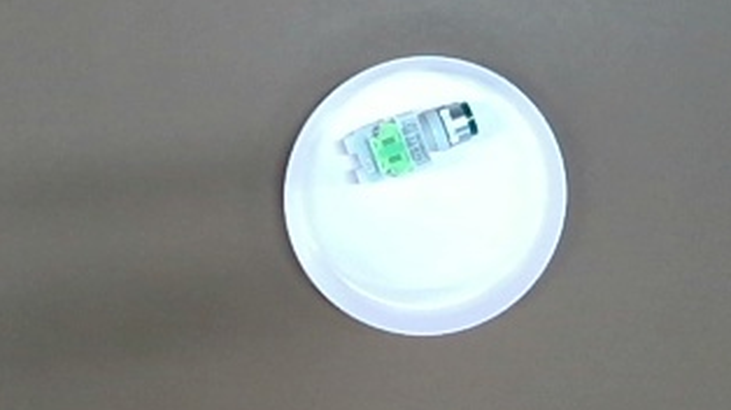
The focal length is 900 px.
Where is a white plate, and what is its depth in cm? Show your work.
Location: (429, 252)
Opposite edges: (325, 295), (525, 96)
Apparent size = √((525 - 325)² + (295 - 96)²) = 282 px
Actual size ≈ 18.5 cm
Distance from the camera = focal length × actual size / apparent size = 900 × 18.5 / 282 = 59.0 cm
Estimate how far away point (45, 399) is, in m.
0.622
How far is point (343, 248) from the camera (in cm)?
60.8
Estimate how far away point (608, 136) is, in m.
0.602
